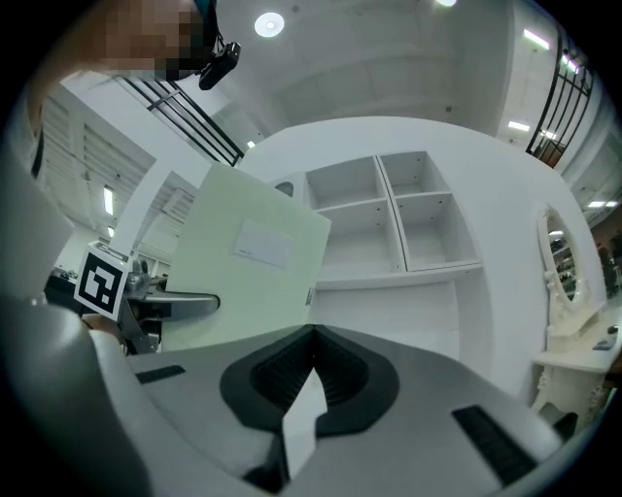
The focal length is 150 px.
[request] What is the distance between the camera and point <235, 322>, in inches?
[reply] 7.1 inches
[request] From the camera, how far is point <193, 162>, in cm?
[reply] 139.6 centimeters
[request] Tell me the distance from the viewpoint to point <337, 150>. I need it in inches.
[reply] 48.3 inches
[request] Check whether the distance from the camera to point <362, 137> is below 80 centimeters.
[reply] No
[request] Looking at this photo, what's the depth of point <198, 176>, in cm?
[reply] 148.1 centimeters
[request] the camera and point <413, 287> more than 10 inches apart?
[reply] Yes
